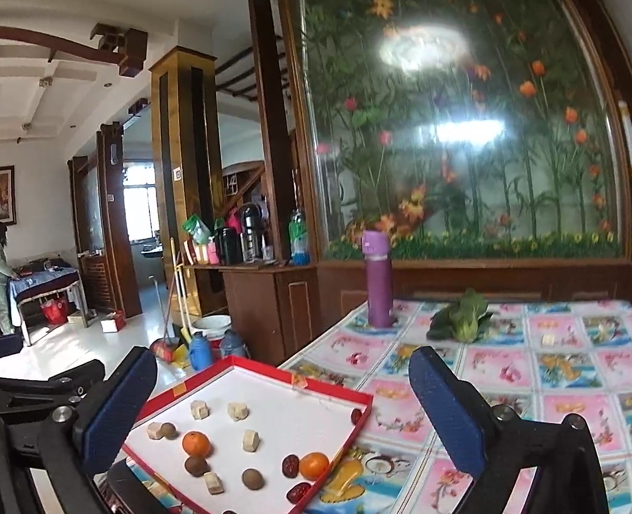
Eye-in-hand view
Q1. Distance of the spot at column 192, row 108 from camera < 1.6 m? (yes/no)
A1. no

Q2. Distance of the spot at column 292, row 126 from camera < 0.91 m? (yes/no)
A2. no

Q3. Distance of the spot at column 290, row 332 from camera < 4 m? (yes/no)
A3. yes

